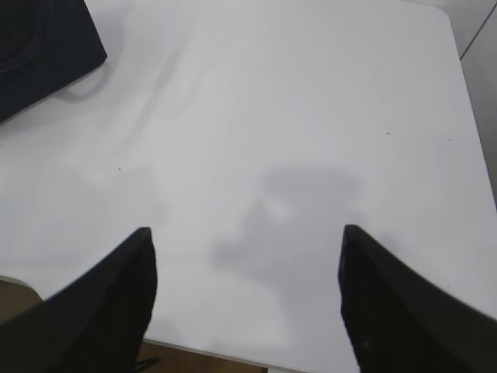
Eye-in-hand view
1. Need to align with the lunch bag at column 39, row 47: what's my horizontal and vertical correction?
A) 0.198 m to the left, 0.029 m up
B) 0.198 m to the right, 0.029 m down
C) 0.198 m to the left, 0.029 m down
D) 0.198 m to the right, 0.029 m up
A
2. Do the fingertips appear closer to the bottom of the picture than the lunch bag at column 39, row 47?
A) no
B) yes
B
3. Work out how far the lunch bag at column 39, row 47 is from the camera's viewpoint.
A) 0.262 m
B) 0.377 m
B
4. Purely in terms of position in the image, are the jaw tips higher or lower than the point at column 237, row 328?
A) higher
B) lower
A
